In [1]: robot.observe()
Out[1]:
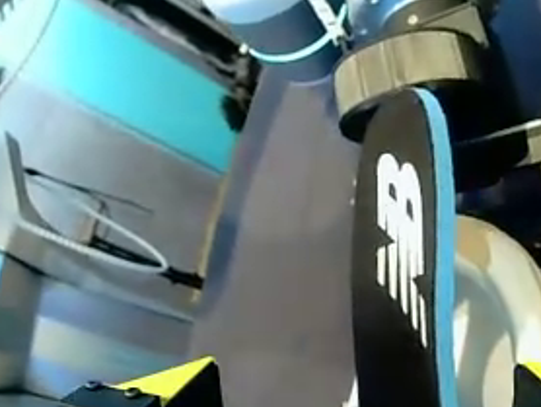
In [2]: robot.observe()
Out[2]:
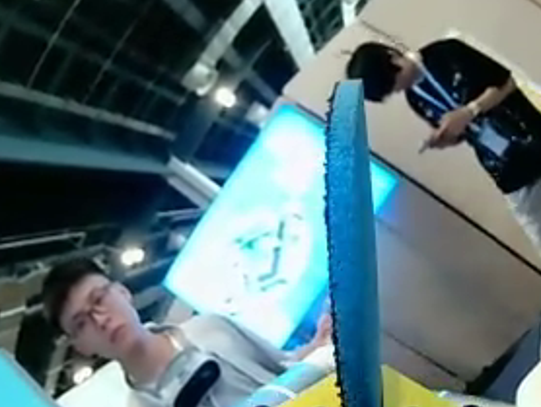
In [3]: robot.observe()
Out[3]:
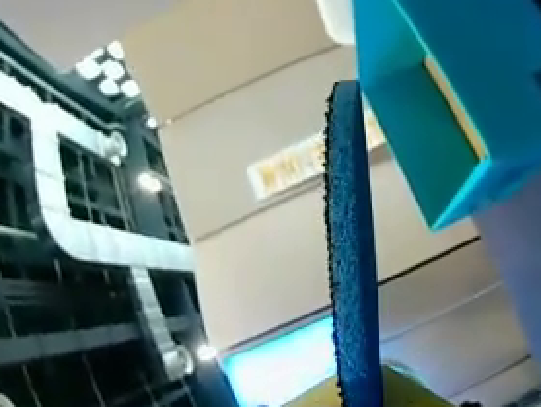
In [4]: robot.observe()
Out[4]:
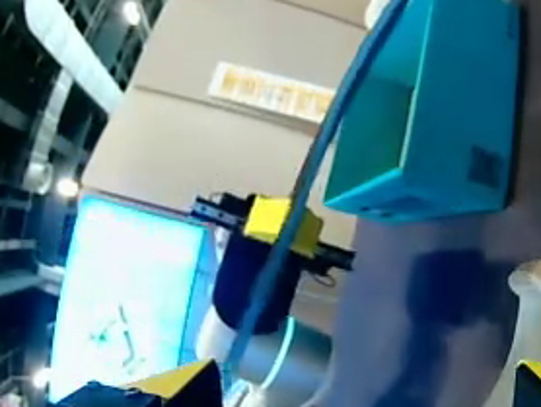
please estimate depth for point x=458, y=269 0.49m
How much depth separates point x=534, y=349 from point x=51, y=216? 5.60m
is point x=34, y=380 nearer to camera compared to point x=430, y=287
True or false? false
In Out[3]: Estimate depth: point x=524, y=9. 0.31m
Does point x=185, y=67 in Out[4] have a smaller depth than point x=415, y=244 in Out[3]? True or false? false
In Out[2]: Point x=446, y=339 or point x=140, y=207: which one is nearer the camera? point x=446, y=339
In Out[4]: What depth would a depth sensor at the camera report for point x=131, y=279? 1.84m
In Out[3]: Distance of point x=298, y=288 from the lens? 1.98m
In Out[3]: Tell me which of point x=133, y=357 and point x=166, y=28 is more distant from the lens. point x=133, y=357
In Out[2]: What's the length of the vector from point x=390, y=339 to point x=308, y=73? 1.47m
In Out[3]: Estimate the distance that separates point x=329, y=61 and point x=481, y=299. 1.63m
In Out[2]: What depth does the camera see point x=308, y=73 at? 2.00m
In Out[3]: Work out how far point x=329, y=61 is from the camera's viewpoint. 2.39m
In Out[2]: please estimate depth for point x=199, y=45 6.27m
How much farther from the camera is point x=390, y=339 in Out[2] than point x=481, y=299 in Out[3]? 0.30m
